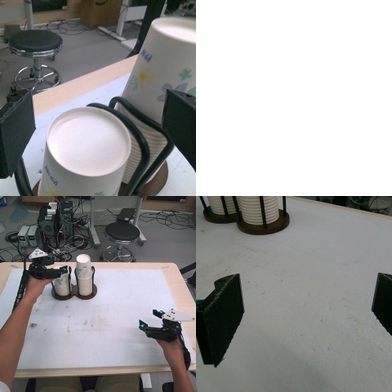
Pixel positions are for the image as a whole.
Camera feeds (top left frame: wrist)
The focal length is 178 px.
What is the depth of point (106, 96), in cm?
37.1
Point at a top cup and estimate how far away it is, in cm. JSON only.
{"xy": [85, 150], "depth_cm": 11.0}
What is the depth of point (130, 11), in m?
2.017
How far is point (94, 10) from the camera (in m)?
2.320
